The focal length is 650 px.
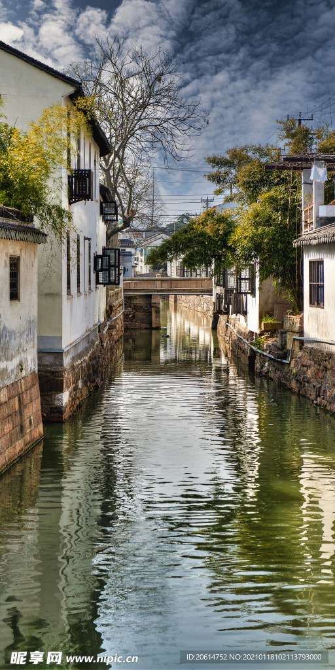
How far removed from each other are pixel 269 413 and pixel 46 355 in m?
6.65

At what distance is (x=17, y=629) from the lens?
6.65m

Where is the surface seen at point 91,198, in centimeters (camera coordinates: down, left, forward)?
(-380, 211, 1820)

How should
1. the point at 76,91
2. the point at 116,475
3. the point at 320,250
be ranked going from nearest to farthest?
the point at 116,475, the point at 76,91, the point at 320,250

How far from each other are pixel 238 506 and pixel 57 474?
3.68 m

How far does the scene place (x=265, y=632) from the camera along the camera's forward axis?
658 centimetres

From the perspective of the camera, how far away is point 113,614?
696 centimetres

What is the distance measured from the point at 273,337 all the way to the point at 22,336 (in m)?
16.9

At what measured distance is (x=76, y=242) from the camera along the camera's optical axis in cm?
1802

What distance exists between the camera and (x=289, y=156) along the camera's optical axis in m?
22.1

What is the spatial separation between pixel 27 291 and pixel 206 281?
36527mm

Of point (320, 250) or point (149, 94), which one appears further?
point (149, 94)

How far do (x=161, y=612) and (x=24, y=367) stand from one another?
7662 mm

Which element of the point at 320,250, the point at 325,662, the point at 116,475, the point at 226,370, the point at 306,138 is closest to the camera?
the point at 325,662

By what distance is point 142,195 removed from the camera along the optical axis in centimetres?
3925

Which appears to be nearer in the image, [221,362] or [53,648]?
[53,648]

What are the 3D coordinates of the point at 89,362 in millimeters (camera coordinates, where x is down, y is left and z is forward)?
(940, 2621, 22078)

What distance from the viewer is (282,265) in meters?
26.0

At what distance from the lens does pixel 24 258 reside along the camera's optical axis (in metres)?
13.7

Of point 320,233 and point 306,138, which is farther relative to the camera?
point 306,138

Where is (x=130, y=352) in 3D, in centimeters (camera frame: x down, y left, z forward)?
(99, 202, 3578)

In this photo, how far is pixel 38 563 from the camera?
827 cm

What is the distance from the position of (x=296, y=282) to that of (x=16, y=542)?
19.3m
